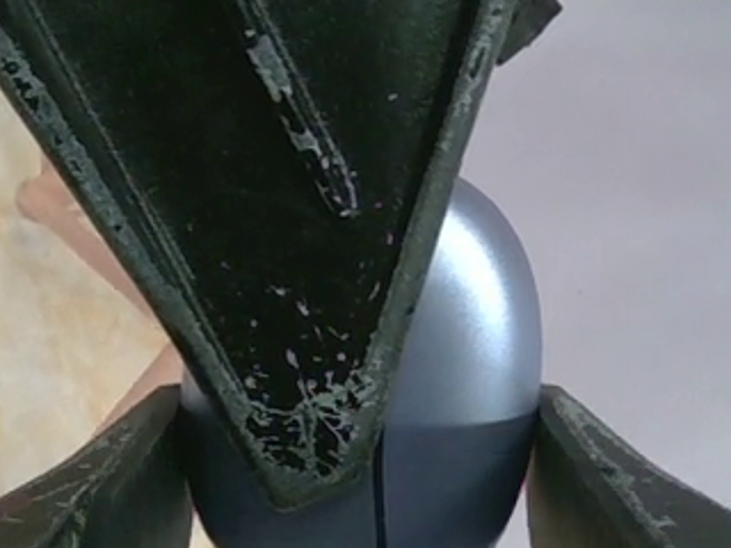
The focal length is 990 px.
farthest of pixel column 512, row 400 and pixel column 681, row 181: pixel column 681, row 181
depth to pixel column 3, row 256: 47.1 cm
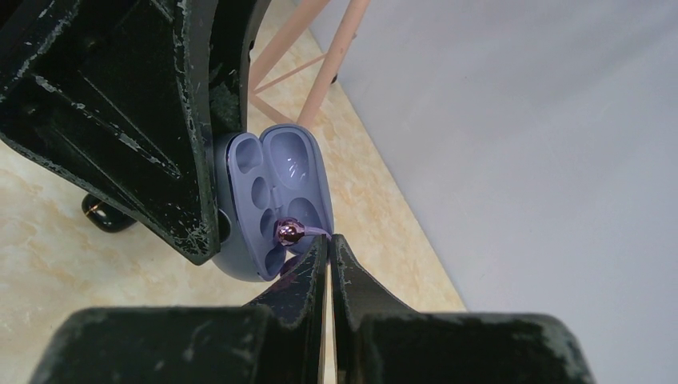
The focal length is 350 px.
farthest of pixel column 580, row 289 and pixel column 156, row 293: pixel column 580, row 289
depth to pixel column 507, row 306: 57.5 cm
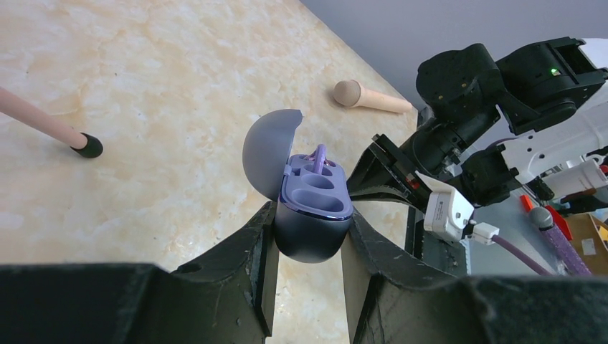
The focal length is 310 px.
farthest of pixel column 138, row 314 and pixel column 371, row 260: pixel column 371, row 260
depth to pixel column 348, row 144: 53.8 cm
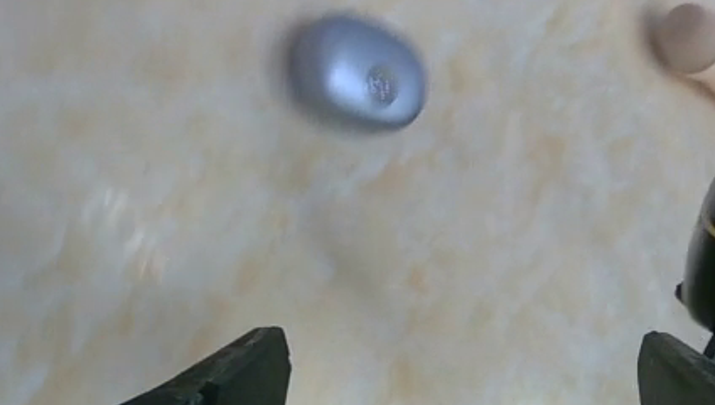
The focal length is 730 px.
farthest of pixel column 58, row 81 and pixel column 675, row 194: pixel column 675, row 194
depth to pixel column 39, row 124: 26.1 cm
